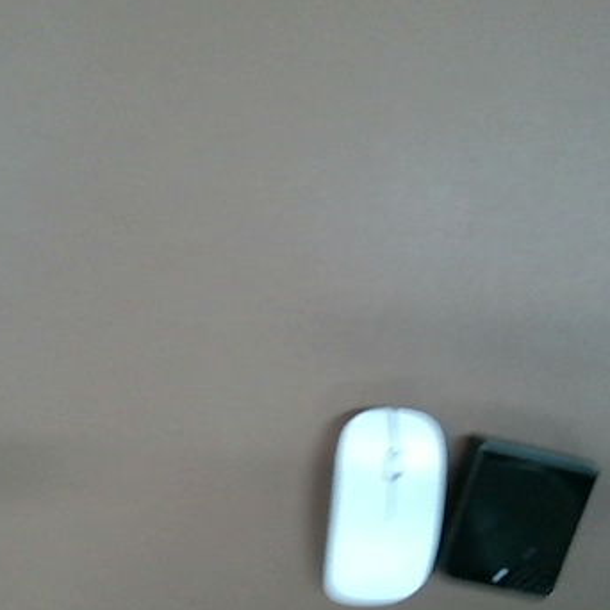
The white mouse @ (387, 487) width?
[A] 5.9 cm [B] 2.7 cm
[A]
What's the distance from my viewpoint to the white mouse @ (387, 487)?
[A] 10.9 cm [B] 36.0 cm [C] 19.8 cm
[B]
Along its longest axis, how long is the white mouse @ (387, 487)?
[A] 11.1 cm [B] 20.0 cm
[A]
